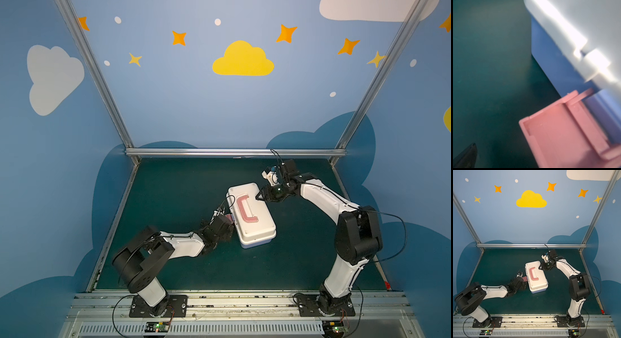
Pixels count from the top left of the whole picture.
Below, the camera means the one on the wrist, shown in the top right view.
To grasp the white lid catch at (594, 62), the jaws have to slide right.
